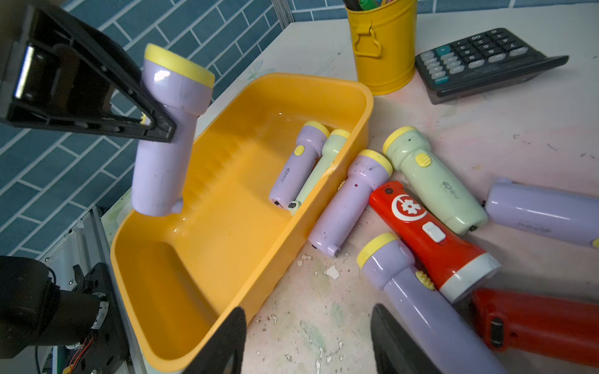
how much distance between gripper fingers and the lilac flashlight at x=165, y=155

~15.1 centimeters

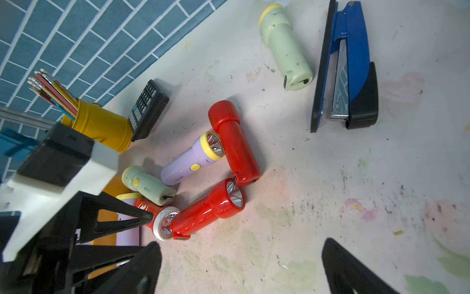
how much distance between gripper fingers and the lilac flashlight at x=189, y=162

~19.4 centimeters

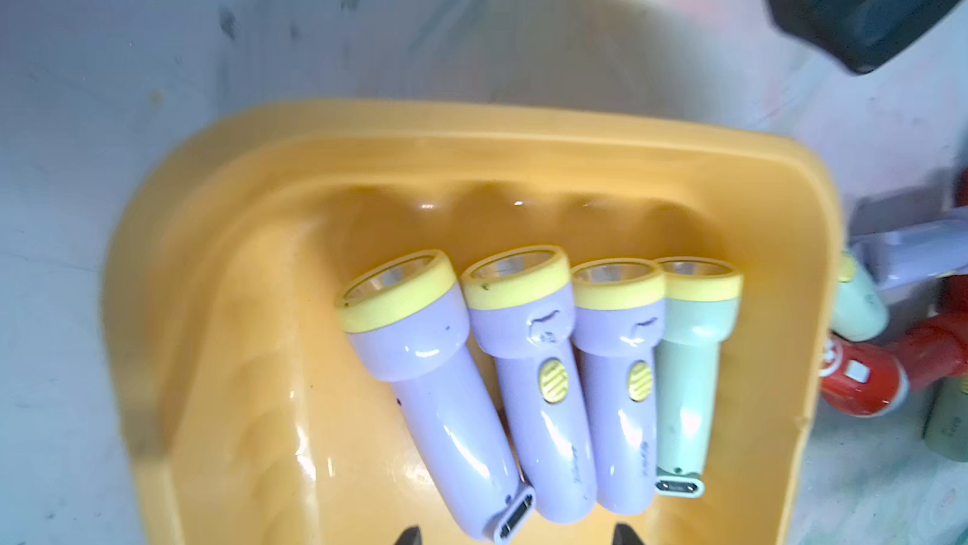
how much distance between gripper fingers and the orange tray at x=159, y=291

~9.9 centimeters

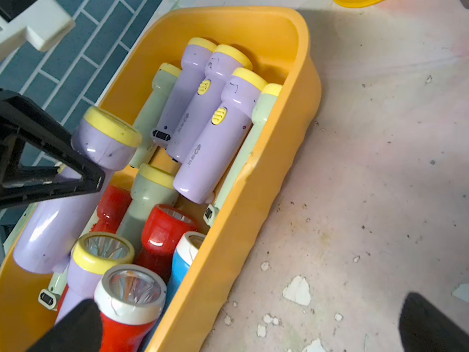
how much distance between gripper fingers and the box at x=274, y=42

~23.4 centimeters

